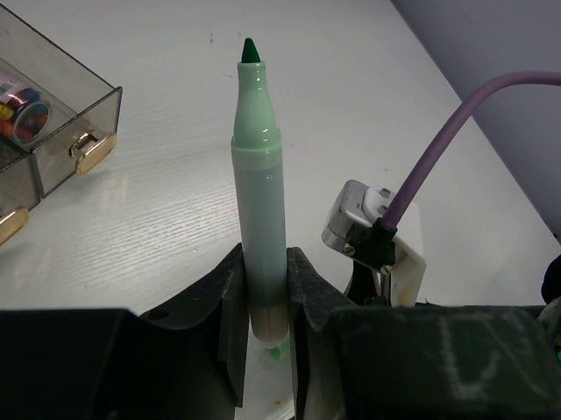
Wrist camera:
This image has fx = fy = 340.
the pale green marker seen at 256,140 - width: 14 millimetres
